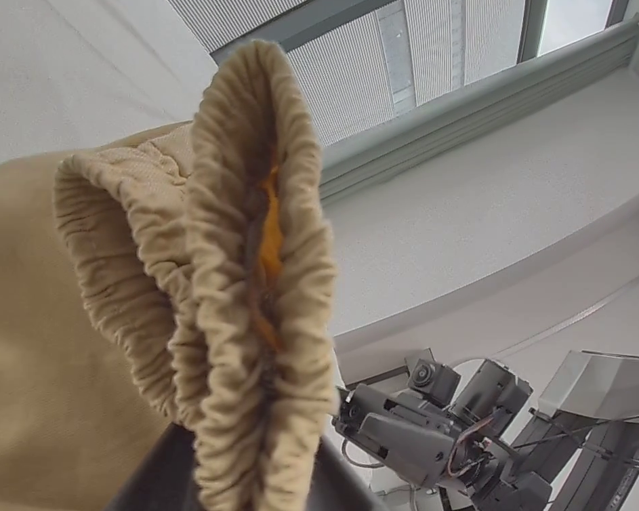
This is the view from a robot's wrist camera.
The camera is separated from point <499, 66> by 1741 millimetres.
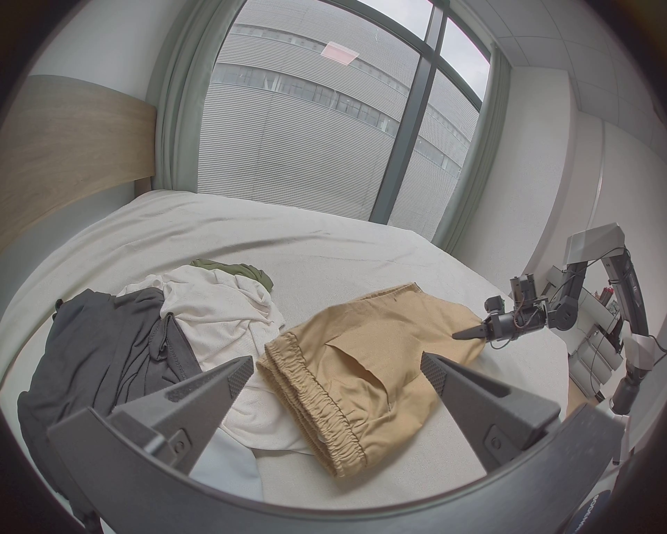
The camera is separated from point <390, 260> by 670 millimetres.
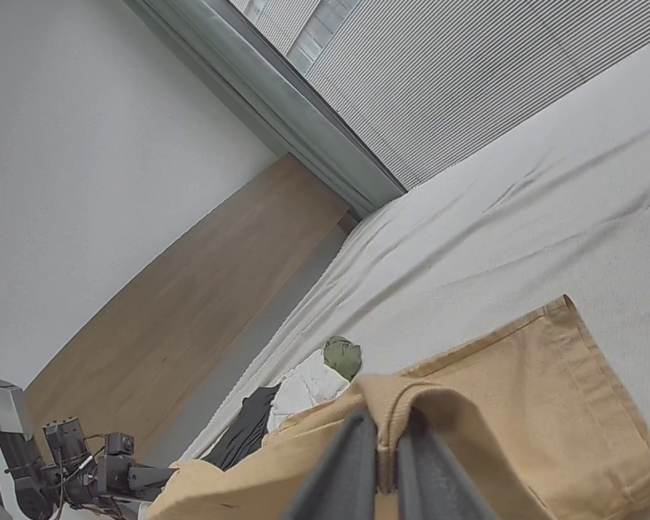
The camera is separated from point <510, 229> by 475 millimetres.
